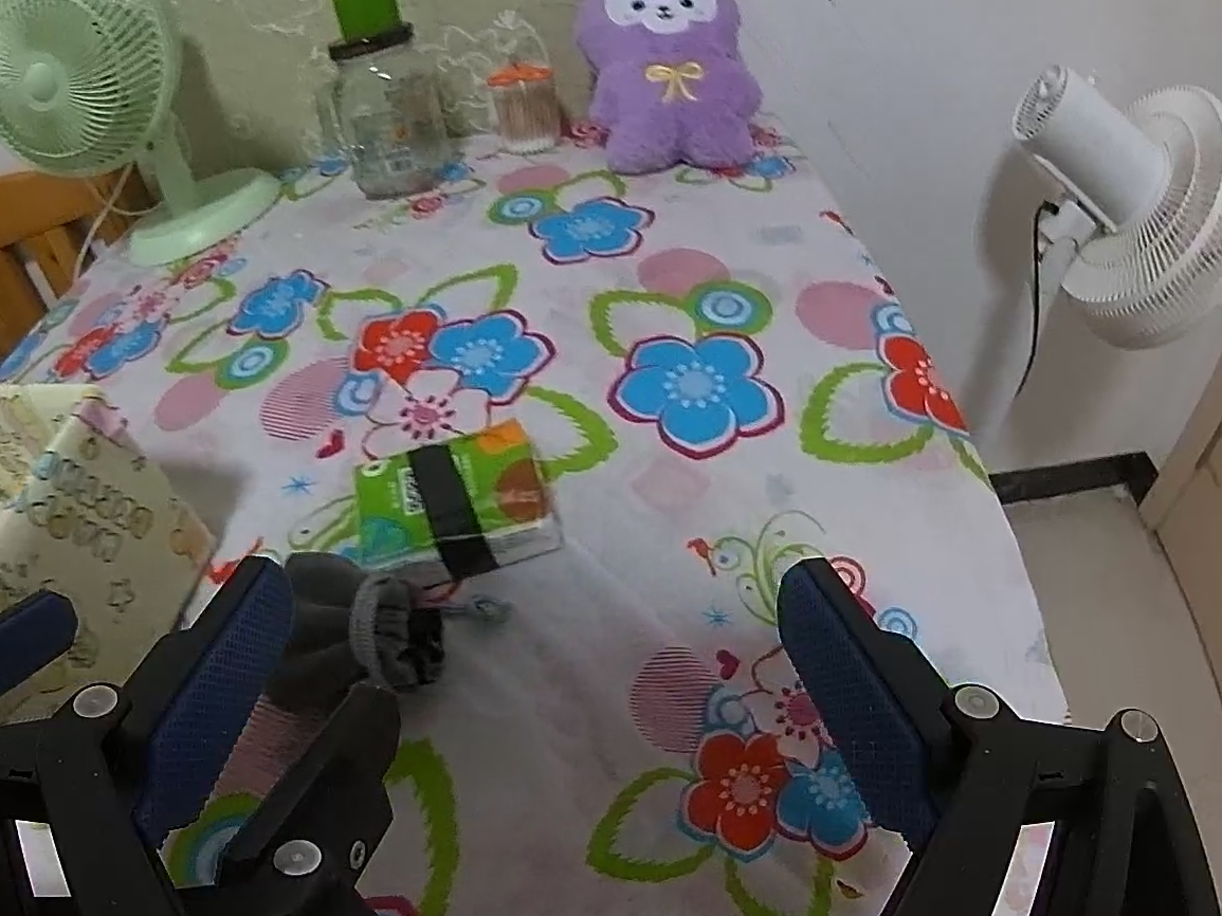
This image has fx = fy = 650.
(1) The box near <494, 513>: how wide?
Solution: about 71 mm
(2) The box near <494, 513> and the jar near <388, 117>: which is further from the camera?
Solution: the jar
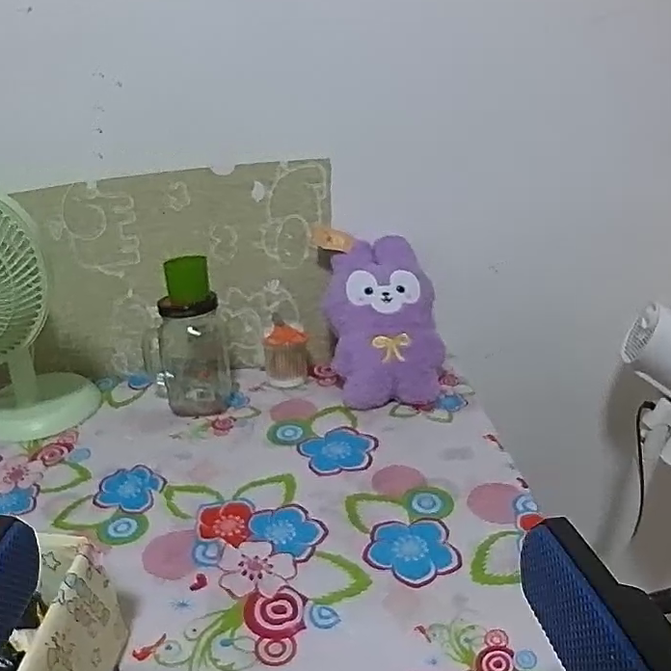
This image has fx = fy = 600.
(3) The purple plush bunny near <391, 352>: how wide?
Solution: about 119 mm
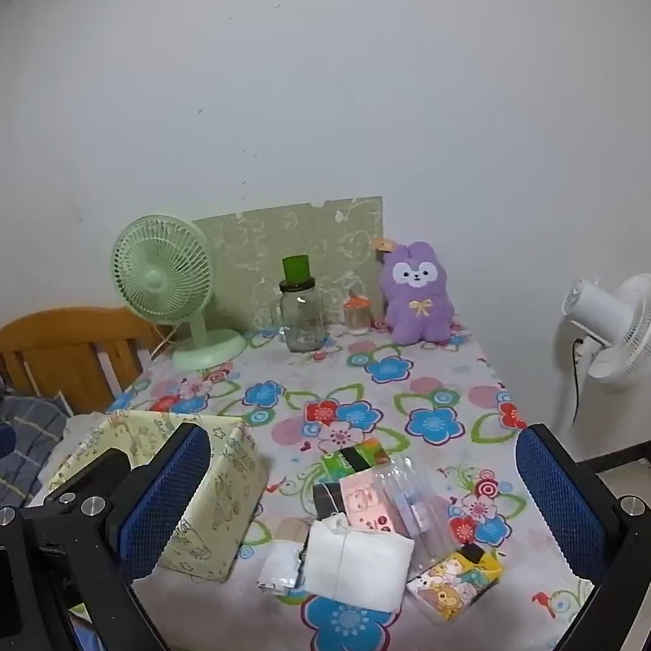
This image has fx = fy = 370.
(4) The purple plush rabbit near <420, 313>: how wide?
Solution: about 120 mm
